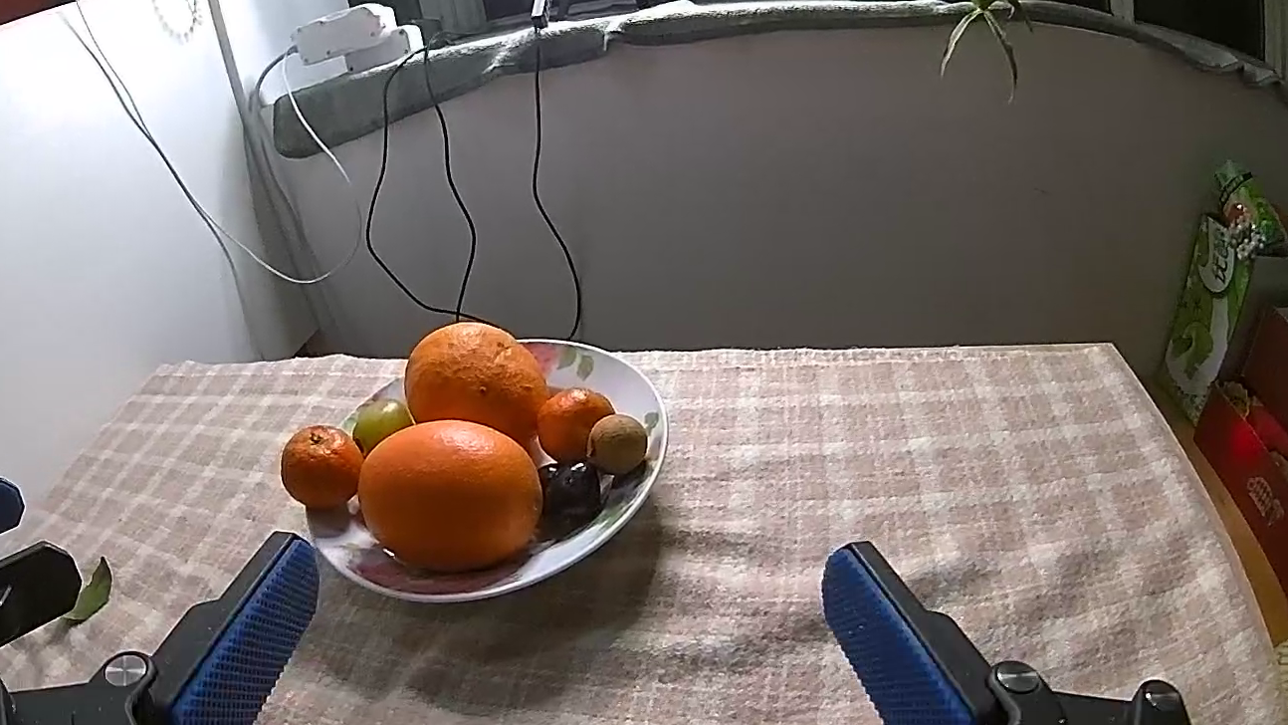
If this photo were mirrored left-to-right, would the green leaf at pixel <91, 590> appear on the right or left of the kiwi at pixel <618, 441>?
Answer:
right
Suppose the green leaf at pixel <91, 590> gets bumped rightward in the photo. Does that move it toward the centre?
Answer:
yes
